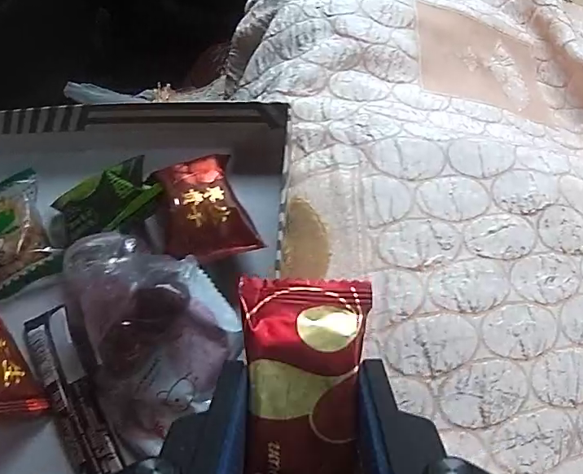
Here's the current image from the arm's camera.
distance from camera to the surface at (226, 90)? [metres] Around 0.412 metres.
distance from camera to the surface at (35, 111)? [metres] Around 0.276 metres.
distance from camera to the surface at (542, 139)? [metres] Around 0.353 metres.
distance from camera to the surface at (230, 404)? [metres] Around 0.101 metres.
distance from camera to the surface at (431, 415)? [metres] Around 0.201 metres.
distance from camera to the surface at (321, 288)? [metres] Around 0.129 metres.
